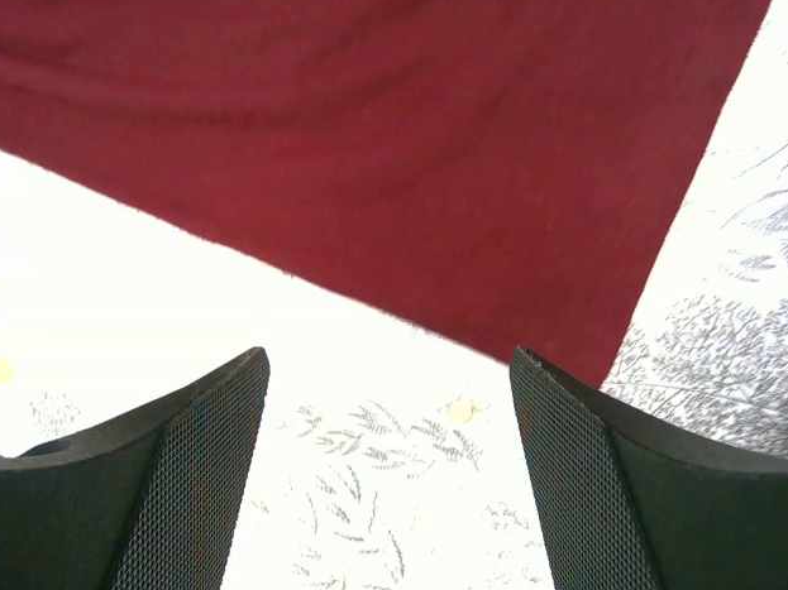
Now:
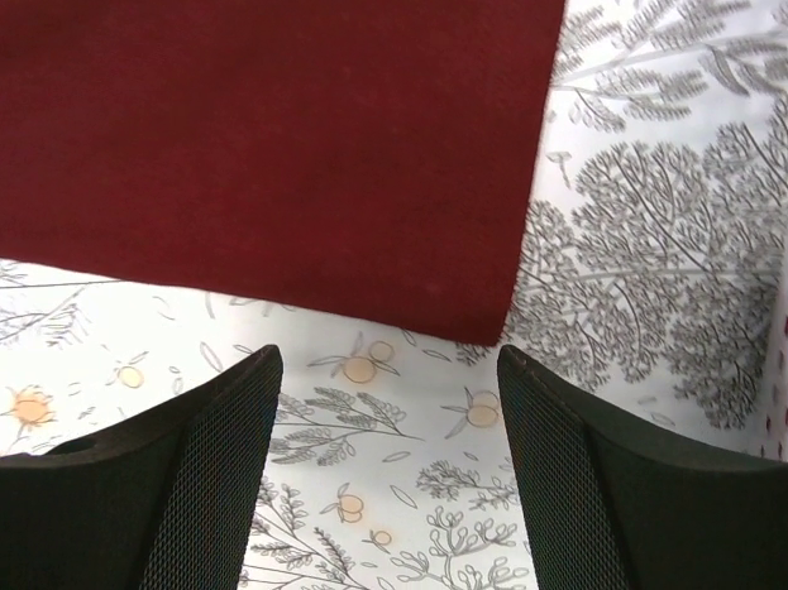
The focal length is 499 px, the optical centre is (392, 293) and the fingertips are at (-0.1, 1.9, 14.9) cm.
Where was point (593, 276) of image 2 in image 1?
[661, 385]
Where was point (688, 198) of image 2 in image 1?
[747, 345]
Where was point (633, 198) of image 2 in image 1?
[703, 335]
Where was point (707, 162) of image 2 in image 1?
[767, 322]
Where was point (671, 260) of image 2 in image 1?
[725, 388]
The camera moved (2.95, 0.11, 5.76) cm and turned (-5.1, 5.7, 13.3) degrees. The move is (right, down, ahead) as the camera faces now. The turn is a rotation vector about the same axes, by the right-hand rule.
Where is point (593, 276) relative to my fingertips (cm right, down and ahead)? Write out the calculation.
Match in image 1: (661, 385)
Lens distortion: small, but the shift is too small to rely on once the turn is undone
Depth ≈ 16.0 cm
Right of the camera = (x - centre x) * depth / focal length = (593 - 392) * 16.0 / 499 = 6.4 cm
Down from the camera = (y - centre y) * depth / focal length = (276 - 293) * 16.0 / 499 = -0.5 cm
Offset = (right, down, depth) - fingertips = (6.4, -0.5, 16.0) - (-0.1, 1.9, 14.9) = (6.5, -2.4, 1.1) cm
Would closing now pinch that exact spot? no
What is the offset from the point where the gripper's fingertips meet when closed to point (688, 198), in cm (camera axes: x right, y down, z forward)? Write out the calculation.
Match in image 1: (747, 345)
Lens distortion: small
Corrected for the turn = (747, 345) rotated by (5.1, -5.7, -13.3) degrees = (675, 227)
Parallax in y = 227 - 198 = 29 px
Pixels from centre = 227 - 293 = -66 px
Depth = (focal length * move down - pixels from centre * move ahead) / parallax = (499 * 0.11 - (-66) * 5.76) / 29 = (54.89 - (-380.16)) / 29 = 435.05 / 29 = 15.0 cm
Right of the camera = (x - centre x) * depth / focal length = (688 - 392) * 15.0 / 499 = 8.9 cm
Down from the camera = (y - centre y) * depth / focal length = (198 - 293) * 15.0 / 499 = -2.9 cm
Offset = (right, down, depth) - fingertips = (8.9, -2.9, 15.0) - (-0.1, 1.9, 14.9) = (9.0, -4.8, 0.1) cm
Would closing now pinch that exact spot? no
